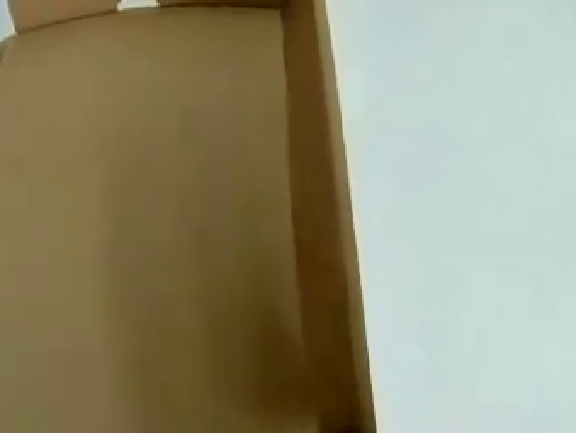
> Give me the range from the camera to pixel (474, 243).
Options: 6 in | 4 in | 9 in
6 in
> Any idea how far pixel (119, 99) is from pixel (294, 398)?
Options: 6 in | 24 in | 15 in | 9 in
6 in
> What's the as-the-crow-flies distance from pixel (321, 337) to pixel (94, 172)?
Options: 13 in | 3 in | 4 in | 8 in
4 in
